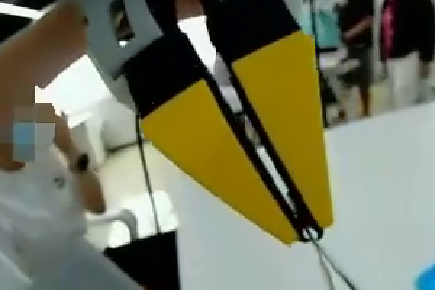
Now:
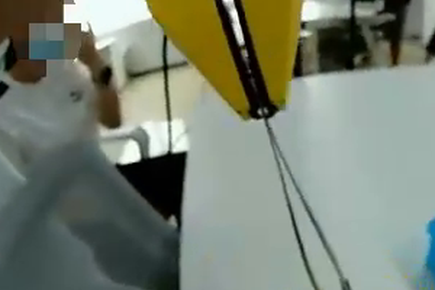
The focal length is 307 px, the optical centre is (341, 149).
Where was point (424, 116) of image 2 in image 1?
[399, 166]
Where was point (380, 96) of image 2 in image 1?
[354, 152]
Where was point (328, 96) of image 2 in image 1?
hidden
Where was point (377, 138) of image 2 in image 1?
[357, 197]
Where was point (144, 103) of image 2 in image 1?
[124, 178]
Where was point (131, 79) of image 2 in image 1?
[109, 154]
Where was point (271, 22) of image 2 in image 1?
moved
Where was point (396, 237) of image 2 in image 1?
out of view
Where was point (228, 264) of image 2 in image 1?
out of view
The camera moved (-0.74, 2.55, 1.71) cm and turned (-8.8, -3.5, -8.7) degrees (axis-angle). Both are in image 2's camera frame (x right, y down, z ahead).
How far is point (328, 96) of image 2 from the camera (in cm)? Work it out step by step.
Match in image 1: hidden, so can't triangulate
Depth ≈ 66.1 cm
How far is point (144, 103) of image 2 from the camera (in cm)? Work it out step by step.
Match in image 1: (124, 178)
Lens distortion: too large to triangulate
Depth ≈ 251.3 cm
